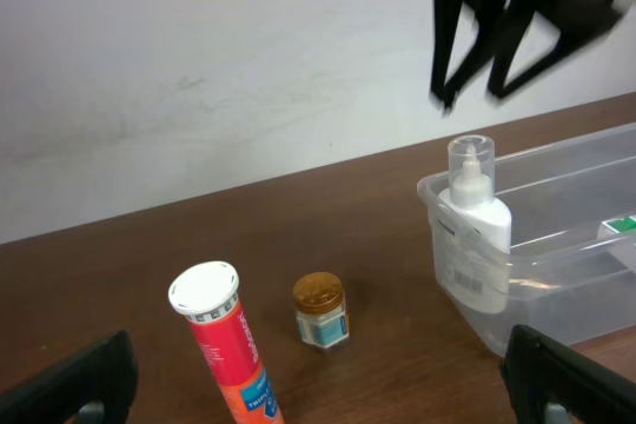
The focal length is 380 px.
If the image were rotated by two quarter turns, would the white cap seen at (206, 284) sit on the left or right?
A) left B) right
B
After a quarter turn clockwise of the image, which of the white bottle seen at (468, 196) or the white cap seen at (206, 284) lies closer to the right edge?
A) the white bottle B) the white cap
A
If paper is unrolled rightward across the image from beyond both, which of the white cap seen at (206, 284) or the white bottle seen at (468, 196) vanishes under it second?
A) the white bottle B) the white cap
A
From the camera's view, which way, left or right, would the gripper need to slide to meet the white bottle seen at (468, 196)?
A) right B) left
A
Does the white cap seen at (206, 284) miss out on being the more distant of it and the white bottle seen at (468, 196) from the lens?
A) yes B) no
A
